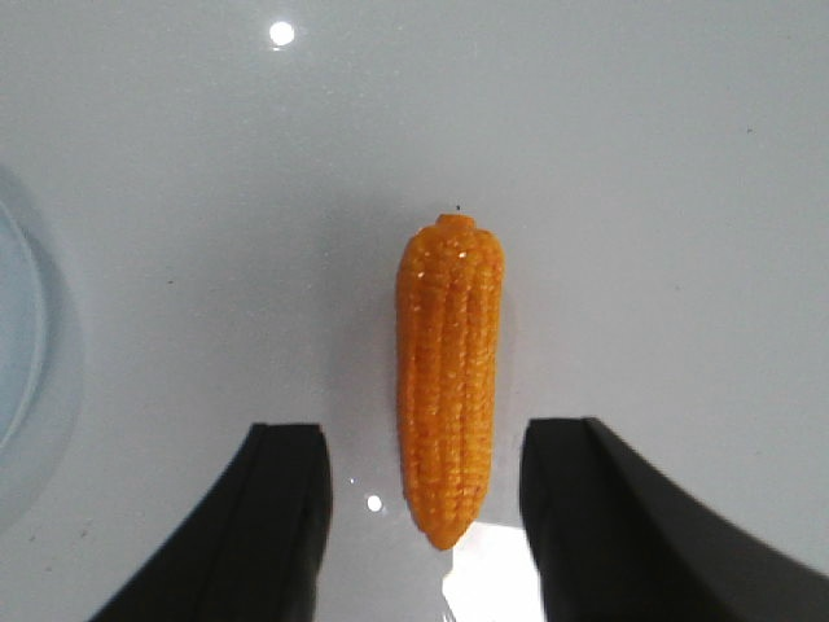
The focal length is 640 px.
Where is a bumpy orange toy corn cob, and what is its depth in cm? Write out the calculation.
Pixel: (450, 272)
Edge pixels: (432, 543), (454, 214)
Span in pixels = √((454 - 432)² + (543 - 214)²) = 330 px
True span ≈ 13.6 cm
Distance = focal length · true span / span in pixels = 640 · 13.6 / 330 = 26.4 cm
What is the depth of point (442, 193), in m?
0.307
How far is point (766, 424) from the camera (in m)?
0.295
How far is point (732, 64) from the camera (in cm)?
31.3
